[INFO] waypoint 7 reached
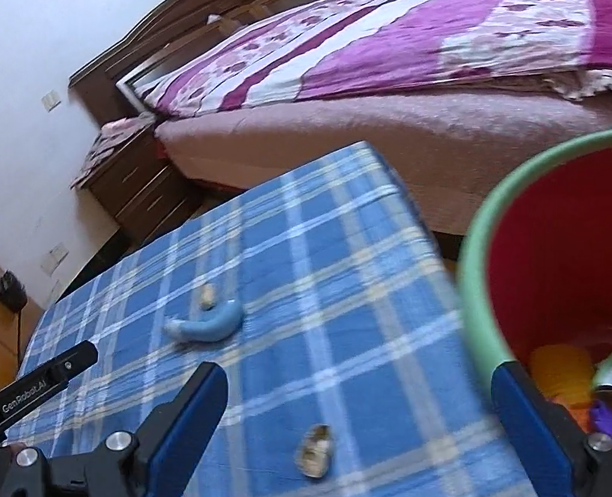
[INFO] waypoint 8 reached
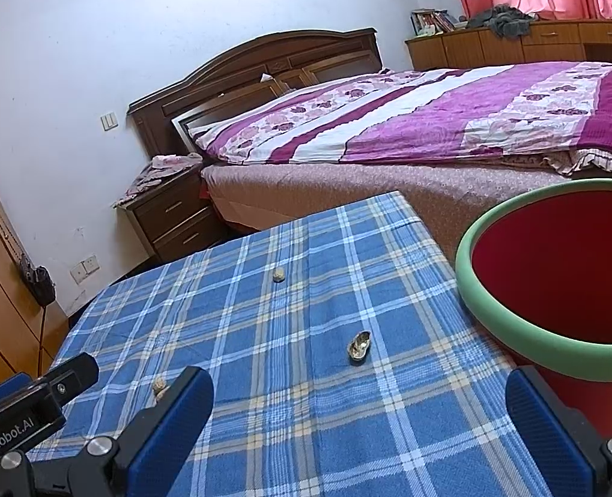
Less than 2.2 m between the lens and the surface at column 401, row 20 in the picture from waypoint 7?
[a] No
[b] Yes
[b] Yes
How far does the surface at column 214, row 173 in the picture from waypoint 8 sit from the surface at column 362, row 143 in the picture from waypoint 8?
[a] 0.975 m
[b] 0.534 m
[a] 0.975 m
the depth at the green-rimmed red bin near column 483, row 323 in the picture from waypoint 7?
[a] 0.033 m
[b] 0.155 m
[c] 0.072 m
[b] 0.155 m
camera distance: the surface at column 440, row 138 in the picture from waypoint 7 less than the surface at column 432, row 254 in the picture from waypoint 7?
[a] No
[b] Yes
[a] No
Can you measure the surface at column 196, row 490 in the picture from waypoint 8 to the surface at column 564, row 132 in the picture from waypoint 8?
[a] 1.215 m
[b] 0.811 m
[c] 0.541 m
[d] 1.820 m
[b] 0.811 m
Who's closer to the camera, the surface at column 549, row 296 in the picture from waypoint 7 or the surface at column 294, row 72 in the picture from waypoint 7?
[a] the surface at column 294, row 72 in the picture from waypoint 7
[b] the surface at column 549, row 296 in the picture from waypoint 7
[b] the surface at column 549, row 296 in the picture from waypoint 7
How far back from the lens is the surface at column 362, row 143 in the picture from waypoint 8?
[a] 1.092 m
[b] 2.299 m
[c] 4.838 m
[a] 1.092 m
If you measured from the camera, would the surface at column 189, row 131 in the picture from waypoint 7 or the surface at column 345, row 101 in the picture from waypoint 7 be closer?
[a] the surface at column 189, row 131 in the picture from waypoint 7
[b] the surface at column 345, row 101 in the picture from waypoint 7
[b] the surface at column 345, row 101 in the picture from waypoint 7
